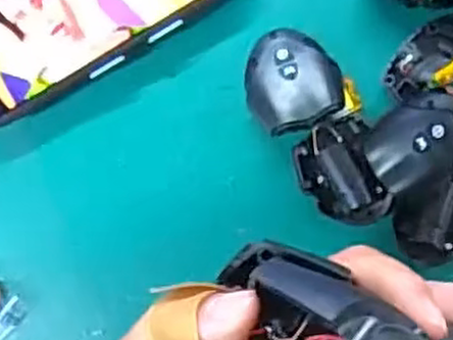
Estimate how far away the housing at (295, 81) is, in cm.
43.4
